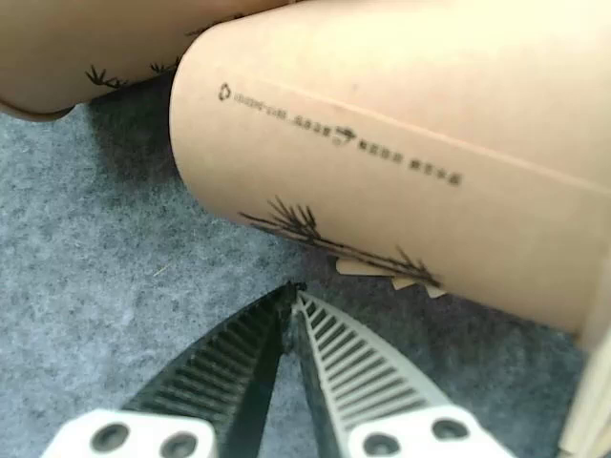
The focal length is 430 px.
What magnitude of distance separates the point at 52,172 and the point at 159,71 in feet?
0.231

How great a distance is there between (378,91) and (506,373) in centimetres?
9.3

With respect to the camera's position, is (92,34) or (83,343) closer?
(92,34)

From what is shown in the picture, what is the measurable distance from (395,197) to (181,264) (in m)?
0.094

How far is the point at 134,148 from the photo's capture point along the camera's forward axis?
0.158 meters

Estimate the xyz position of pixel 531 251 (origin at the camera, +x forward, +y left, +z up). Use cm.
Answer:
(7.4, -3.8, -0.4)

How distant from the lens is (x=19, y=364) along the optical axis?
0.160m

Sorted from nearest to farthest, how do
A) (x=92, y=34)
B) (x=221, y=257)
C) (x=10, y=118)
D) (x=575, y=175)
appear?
(x=575, y=175) → (x=92, y=34) → (x=221, y=257) → (x=10, y=118)

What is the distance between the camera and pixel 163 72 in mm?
129

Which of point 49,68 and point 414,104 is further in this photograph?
point 49,68

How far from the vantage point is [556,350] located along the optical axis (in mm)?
122

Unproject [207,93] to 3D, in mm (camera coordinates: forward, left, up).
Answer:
(92, 21, 29)

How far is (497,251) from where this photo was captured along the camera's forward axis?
7.6 cm

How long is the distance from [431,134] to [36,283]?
0.508 ft

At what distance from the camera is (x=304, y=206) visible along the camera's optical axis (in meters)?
0.090

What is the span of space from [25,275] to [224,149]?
0.119 metres

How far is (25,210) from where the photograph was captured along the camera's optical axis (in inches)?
6.55

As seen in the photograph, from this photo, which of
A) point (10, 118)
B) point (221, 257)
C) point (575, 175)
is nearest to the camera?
point (575, 175)

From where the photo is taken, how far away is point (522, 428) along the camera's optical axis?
0.122 metres

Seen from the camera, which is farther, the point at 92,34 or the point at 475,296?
the point at 92,34

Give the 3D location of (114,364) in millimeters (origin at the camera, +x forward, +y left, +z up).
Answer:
(152, 67, -48)

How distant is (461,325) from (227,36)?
101mm

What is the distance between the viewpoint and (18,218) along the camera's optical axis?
16.7cm
